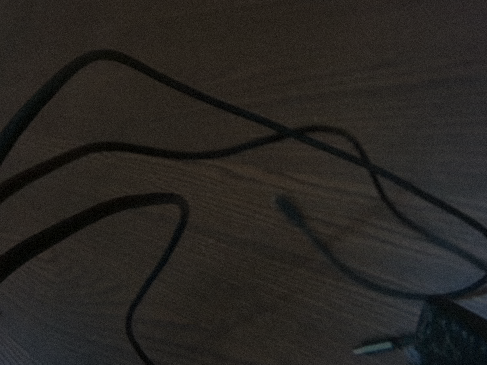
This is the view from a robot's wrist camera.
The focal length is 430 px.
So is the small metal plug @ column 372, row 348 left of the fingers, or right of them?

right

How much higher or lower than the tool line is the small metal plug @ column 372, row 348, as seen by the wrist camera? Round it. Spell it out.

nineteen centimetres down

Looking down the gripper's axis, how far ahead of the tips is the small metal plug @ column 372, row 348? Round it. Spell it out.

sixteen centimetres

